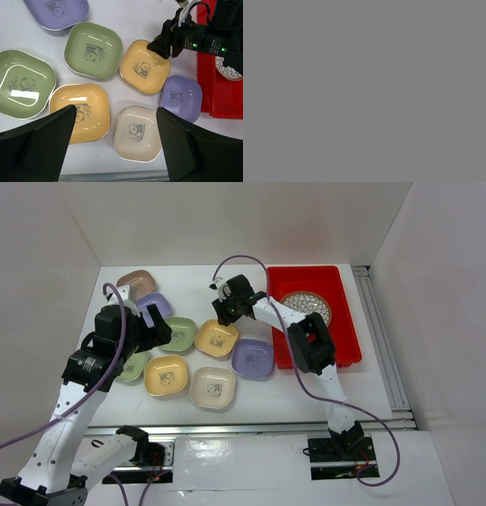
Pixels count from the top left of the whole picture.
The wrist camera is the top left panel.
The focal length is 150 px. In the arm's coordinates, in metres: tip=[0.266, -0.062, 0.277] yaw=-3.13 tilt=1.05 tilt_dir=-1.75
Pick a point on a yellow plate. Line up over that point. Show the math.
Yellow plate: pixel (81, 112)
Where the gripper would land: (89, 111)
Gap right in the image ≈ -0.019 m
Gap up in the image ≈ -0.002 m
Image right, in the arm's axes = (cos(yaw), sin(yaw)) = (cos(-3.13), sin(-3.13)) = (-1.000, -0.012)
Image up, in the arm's axes = (-sin(yaw), cos(yaw)) = (0.012, -1.000)
Move = gap right * image right + gap up * image up = -0.019 * (-1.000, -0.012) + (-0.002) * (0.012, -1.000) = (0.019, 0.002) m
Target = tip + move = (0.266, -0.062) + (0.019, 0.002) = (0.285, -0.060) m
Length of the move = sqrt(0.019^2 + 0.002^2) = 0.019 m
Lined up already (within 0.02 m)? 0.019 < 0.02, so yes
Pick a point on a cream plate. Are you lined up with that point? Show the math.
Cream plate: pixel (138, 132)
Where the gripper would land: (89, 111)
Gap right in the image ≈ 0.144 m
Gap up in the image ≈ -0.061 m
Image right, in the arm's axes = (cos(yaw), sin(yaw)) = (cos(-3.13), sin(-3.13)) = (-1.000, -0.012)
Image up, in the arm's axes = (-sin(yaw), cos(yaw)) = (0.012, -1.000)
Move = gap right * image right + gap up * image up = 0.144 * (-1.000, -0.012) + (-0.061) * (0.012, -1.000) = (-0.145, 0.059) m
Target = tip + move = (0.266, -0.062) + (-0.145, 0.059) = (0.121, -0.003) m
Length of the move = sqrt((-0.145)^2 + 0.059^2) = 0.157 m
Lined up (within 0.02 m)? 0.157 >= 0.02, so no
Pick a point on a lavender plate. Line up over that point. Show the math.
Lavender plate: pixel (181, 98)
Where the gripper would land: (89, 111)
Gap right in the image ≈ 0.297 m
Gap up in the image ≈ 0.047 m
Image right, in the arm's axes = (cos(yaw), sin(yaw)) = (cos(-3.13), sin(-3.13)) = (-1.000, -0.012)
Image up, in the arm's axes = (-sin(yaw), cos(yaw)) = (0.012, -1.000)
Move = gap right * image right + gap up * image up = 0.297 * (-1.000, -0.012) + 0.047 * (0.012, -1.000) = (-0.296, -0.051) m
Target = tip + move = (0.266, -0.062) + (-0.296, -0.051) = (-0.030, -0.113) m
Length of the move = sqrt((-0.296)^2 + (-0.051)^2) = 0.300 m
Lined up already (within 0.02 m)? 0.300 >= 0.02, so no
